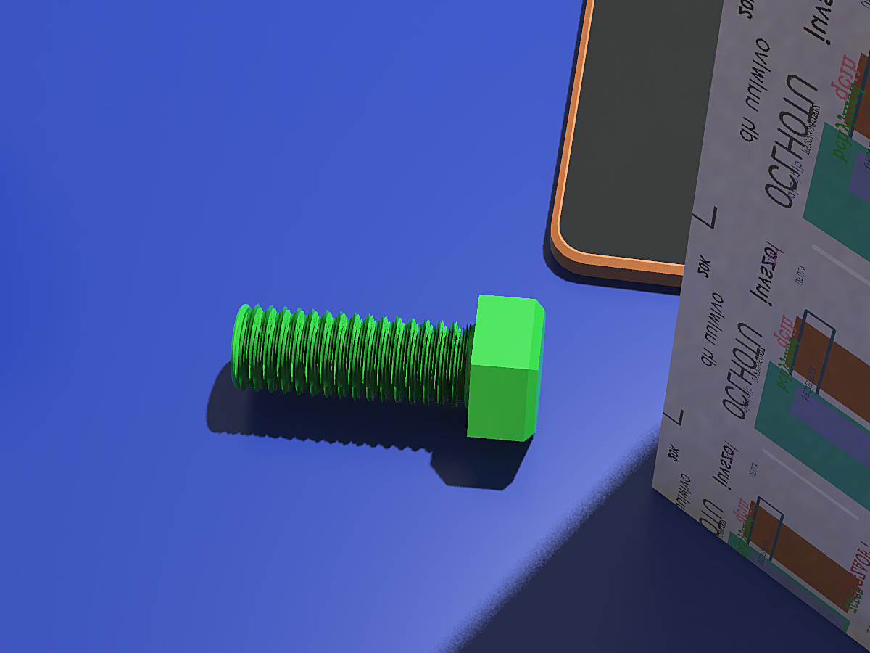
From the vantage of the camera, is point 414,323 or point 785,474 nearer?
point 785,474

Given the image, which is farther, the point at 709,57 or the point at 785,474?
the point at 709,57

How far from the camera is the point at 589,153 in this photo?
1.524 feet

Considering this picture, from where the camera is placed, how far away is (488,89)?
487 millimetres

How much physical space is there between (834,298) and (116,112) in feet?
0.747

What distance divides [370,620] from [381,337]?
0.203 ft

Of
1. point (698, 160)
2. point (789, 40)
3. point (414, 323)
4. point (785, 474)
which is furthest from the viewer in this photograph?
point (698, 160)

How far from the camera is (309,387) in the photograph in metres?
0.421

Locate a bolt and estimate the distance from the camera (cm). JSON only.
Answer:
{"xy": [404, 360], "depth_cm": 41.7}

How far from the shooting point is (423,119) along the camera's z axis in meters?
0.482

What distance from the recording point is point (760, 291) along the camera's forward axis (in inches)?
13.28

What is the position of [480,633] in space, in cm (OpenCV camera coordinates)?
(1.0, 6.6, 40.6)

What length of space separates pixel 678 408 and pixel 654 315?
62mm

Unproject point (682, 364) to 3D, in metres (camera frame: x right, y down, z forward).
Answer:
(0.049, 0.008, 0.375)

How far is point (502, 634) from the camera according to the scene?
0.406 m

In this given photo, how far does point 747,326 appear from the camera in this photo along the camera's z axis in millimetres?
348

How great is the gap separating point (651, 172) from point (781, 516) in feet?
0.351

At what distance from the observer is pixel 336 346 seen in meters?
0.417
